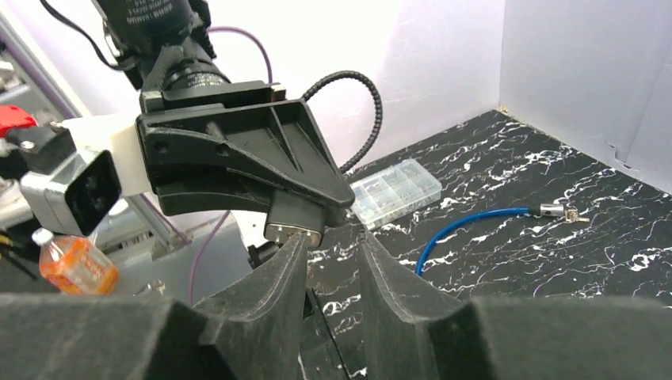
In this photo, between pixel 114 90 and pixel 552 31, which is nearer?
pixel 114 90

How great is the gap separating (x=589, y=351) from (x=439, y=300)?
0.151 feet

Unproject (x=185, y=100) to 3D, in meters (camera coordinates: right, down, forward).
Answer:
(-0.090, -0.055, 0.203)

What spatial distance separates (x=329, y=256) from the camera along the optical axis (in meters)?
0.75

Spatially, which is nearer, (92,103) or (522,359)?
(522,359)

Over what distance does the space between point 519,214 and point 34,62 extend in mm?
967

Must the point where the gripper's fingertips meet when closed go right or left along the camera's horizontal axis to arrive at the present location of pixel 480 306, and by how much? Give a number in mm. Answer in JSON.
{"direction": "right", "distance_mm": 16}

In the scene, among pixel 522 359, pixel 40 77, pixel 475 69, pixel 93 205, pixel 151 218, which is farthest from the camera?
pixel 475 69

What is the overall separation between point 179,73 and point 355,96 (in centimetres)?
69.7

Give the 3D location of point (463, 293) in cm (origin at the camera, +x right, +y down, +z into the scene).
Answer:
(22.7, 17.8, 61.0)

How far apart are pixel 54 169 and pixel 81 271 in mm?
741

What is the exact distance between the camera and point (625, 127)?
0.71 metres

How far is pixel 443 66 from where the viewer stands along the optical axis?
92.6 centimetres

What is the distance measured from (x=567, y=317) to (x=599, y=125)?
941 mm

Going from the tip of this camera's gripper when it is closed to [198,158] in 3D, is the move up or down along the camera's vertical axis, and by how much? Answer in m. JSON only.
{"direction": "up", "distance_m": 0.039}

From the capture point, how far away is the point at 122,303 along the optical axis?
34mm

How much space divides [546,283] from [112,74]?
0.92 meters

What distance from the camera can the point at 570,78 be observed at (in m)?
0.78

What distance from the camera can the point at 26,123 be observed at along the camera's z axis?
0.17 metres

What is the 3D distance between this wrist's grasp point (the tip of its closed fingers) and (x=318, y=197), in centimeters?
5.5

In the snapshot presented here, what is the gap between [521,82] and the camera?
93.2cm

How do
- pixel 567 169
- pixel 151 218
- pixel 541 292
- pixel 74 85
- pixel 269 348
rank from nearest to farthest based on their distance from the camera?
pixel 269 348 → pixel 541 292 → pixel 74 85 → pixel 567 169 → pixel 151 218

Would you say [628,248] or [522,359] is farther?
[628,248]

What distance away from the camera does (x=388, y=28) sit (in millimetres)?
822

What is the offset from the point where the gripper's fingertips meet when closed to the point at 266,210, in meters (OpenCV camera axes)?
(-0.044, -0.008, 0.077)

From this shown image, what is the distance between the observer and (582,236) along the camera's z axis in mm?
639

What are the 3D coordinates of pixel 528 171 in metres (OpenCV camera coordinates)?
(0.451, -0.052, 0.800)
